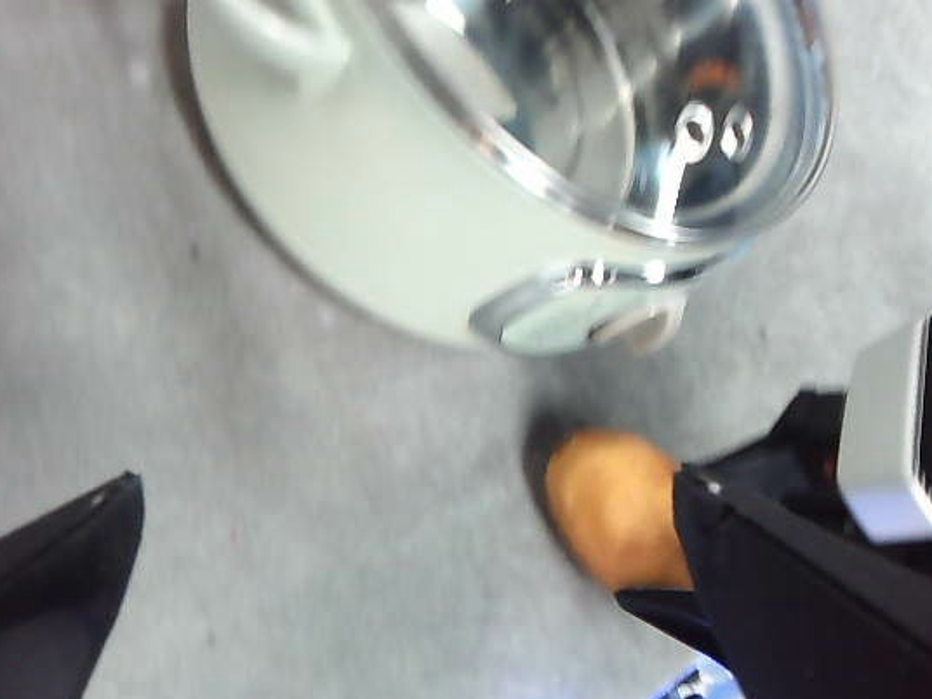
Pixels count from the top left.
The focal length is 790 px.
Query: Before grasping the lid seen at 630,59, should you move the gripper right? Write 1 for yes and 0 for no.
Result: 1
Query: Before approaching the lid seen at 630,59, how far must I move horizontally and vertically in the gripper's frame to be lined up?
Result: Go 111 millimetres right and 62 millimetres up.
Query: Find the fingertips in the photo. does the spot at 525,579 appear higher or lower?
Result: The spot at 525,579 is lower in the photo.
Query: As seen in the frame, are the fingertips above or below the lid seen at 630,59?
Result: The fingertips appear below the lid seen at 630,59 in the frame.
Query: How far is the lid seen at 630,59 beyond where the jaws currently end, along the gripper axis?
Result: The lid seen at 630,59 is 308 millimetres ahead.
